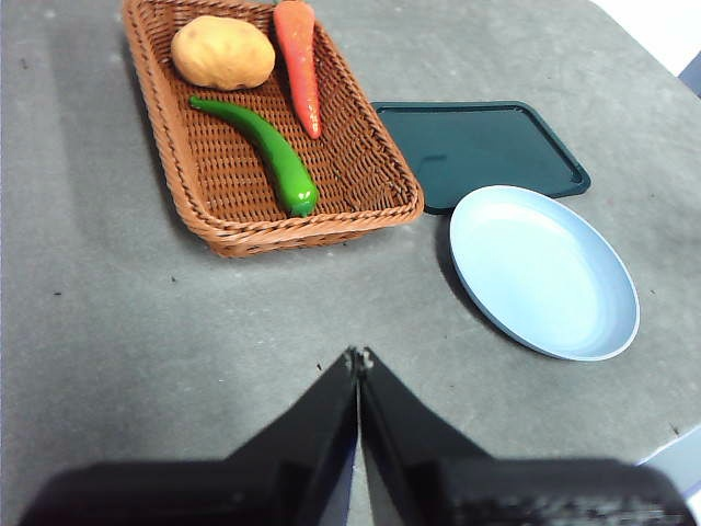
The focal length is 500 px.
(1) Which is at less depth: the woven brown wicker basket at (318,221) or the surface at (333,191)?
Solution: woven brown wicker basket at (318,221)
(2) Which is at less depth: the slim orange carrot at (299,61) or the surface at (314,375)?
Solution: surface at (314,375)
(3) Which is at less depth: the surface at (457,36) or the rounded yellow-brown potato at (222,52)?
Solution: rounded yellow-brown potato at (222,52)
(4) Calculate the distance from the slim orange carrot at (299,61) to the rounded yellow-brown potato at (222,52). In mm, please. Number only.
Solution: 73
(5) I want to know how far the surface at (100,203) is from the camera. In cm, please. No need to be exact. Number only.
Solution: 38
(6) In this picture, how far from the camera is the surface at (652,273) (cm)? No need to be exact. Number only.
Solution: 56
